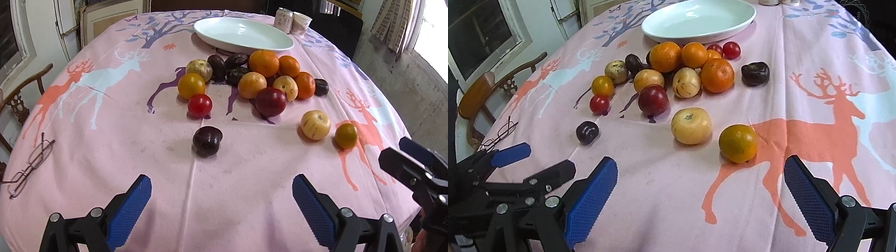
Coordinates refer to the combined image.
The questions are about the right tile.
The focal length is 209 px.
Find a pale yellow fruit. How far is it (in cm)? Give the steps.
Pixel: (691, 125)
Endpoints: (670, 126), (712, 126)
Span in pixels = 712 − 670 = 42 px
Physical span ≈ 4.3 cm
Distance from the camera = focal length × physical span ÷ span in pixels = 209 × 4.3 ÷ 42 = 21.4 cm
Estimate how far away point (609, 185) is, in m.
0.097
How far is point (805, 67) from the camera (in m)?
0.292
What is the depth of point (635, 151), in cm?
22.8
